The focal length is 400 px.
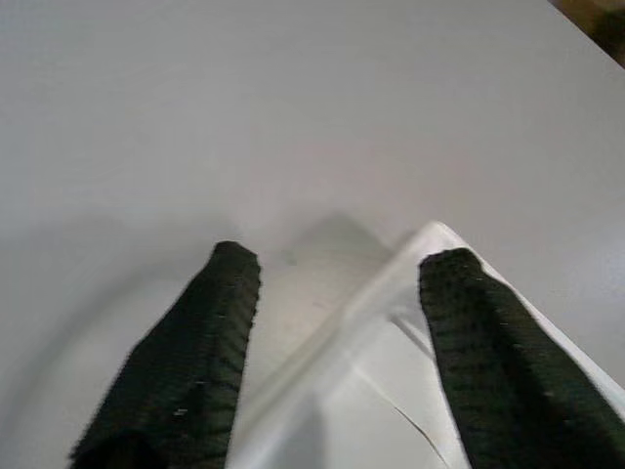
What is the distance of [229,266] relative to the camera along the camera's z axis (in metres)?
0.085

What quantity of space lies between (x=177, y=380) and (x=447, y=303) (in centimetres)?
5.7

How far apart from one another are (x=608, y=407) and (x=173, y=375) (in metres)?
0.065

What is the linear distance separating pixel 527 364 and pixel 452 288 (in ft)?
0.080

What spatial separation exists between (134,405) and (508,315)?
62 millimetres

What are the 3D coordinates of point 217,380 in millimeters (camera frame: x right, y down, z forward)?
(-15, 25, 65)

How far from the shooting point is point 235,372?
0.243 feet

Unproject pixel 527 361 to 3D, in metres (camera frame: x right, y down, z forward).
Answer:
(0.034, 0.020, 0.061)

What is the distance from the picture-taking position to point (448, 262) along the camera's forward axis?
8.9cm

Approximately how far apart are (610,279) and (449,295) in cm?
19.6

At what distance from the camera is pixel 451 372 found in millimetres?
83

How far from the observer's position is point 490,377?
0.066m

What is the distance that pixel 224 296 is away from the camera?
7.4 cm

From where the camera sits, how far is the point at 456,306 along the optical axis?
0.081 m

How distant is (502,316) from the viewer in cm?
6.8

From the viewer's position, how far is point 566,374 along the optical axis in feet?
0.200

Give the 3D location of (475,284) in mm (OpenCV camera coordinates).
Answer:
(32, 11, 77)
